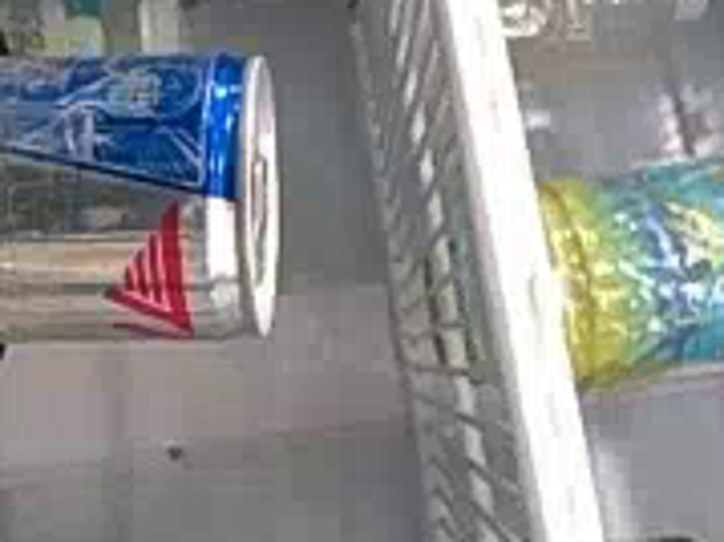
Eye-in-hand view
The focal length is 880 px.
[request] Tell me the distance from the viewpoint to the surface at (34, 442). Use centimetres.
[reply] Maybe 52.9 centimetres.
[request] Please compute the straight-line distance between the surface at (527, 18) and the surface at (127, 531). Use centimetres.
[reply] My estimate is 37.0 centimetres.
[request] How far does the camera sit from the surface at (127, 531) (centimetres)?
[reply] 52.7 centimetres from the camera.
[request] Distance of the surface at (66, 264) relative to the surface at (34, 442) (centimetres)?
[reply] Around 42.4 centimetres.
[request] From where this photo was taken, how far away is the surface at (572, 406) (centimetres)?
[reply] 20.1 centimetres, roughly.
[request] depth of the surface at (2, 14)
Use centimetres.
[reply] It's about 39.0 centimetres away.
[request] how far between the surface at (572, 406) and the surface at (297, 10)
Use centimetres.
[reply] ~41.2 centimetres
